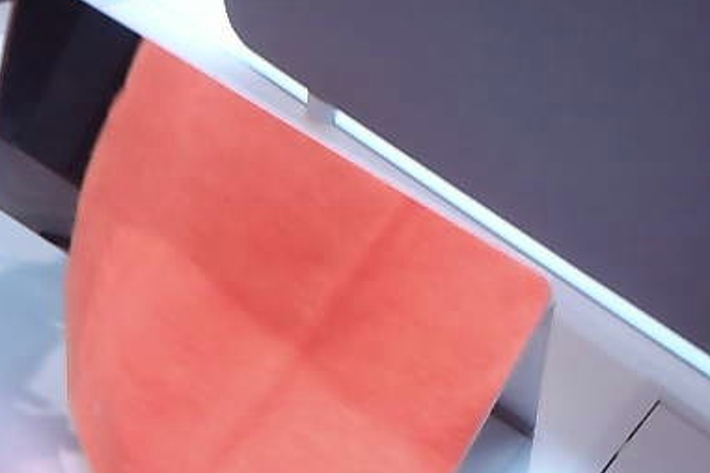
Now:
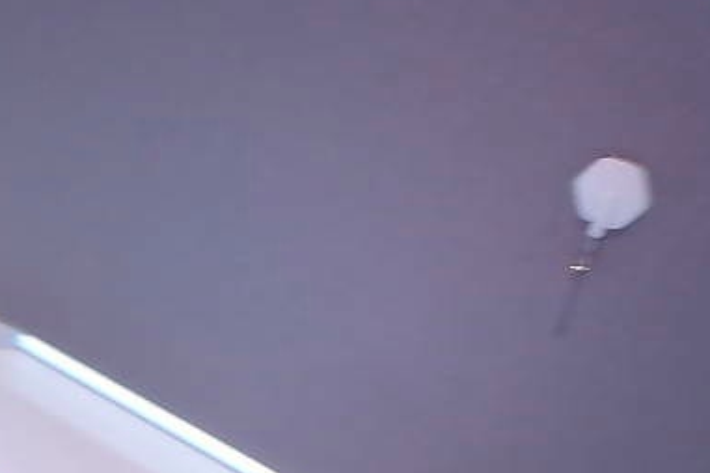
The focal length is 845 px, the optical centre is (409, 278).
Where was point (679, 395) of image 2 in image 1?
out of view
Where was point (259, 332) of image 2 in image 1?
[546, 121]
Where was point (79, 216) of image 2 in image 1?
[393, 6]
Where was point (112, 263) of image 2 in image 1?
[419, 50]
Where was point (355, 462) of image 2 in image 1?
[622, 246]
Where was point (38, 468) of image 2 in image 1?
hidden
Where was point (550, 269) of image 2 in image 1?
out of view
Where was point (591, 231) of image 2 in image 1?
out of view
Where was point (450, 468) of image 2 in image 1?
out of view
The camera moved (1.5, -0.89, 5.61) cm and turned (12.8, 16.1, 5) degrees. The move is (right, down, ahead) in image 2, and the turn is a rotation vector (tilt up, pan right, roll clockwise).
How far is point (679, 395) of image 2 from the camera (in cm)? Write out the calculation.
Same point in image 1: out of view, so can't triangulate
Depth ≈ 38.9 cm
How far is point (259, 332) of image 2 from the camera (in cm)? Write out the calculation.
Same point in image 1: (546, 121)
Lens distortion: small
Without the rotation = (546, 121) rotated by (-12.8, -16.1, -5) degrees = (300, 312)
Disparity in x = 300 - 259 = 41 px
Pixels from centre = 300 - 409 = -109 px
Depth = (focal length * move right - pixels from centre * move ahead) / disparity = (845 * 1.5 - (-109) * 5.61) / 41 = (1267.5 - (-611.49)) / 41 = 1878.99 / 41 = 45.8 cm
